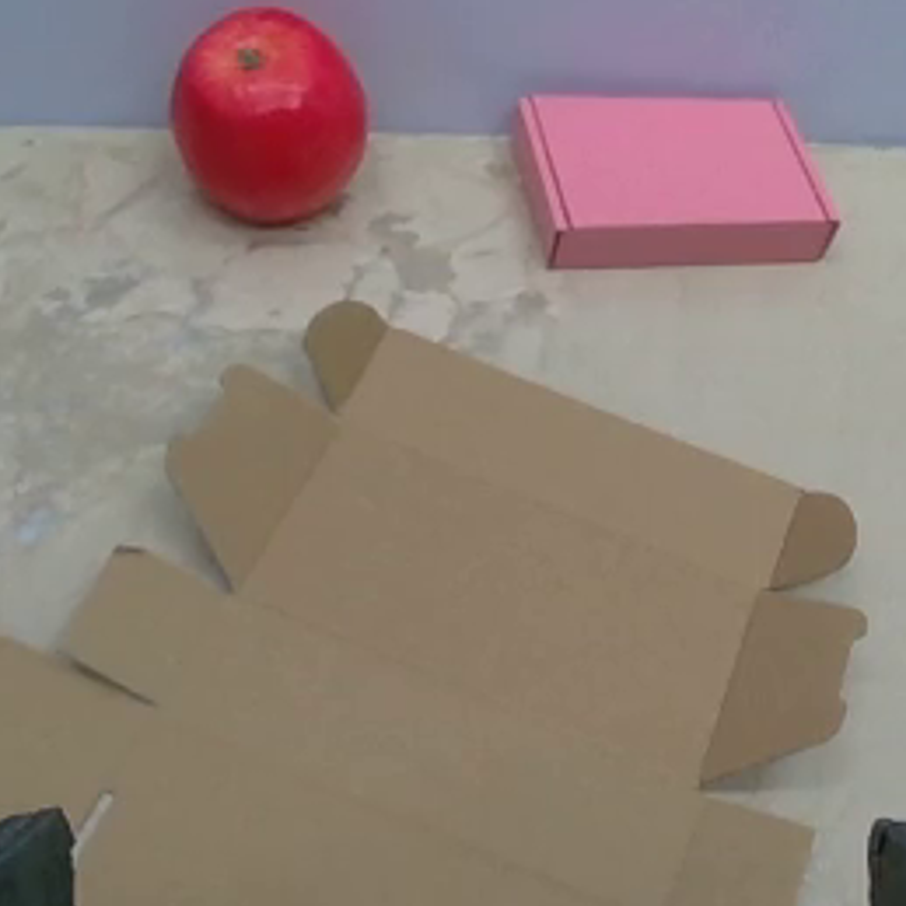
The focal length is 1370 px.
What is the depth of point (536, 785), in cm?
45.5
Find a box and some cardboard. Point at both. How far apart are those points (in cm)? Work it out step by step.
Box: at (638, 180), depth ≈ 58.4 cm
Cardboard: at (575, 571), depth ≈ 50.2 cm
Difference in the image plane ≈ 17.3 cm
Depth difference = 58.4 − 50.2 = 8.2 cm
Total distance = √(difference in the image plane² + depth difference²) = √(17.3² + 8.2²) = 19.1 cm
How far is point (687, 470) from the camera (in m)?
0.537
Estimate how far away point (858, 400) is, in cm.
57.4
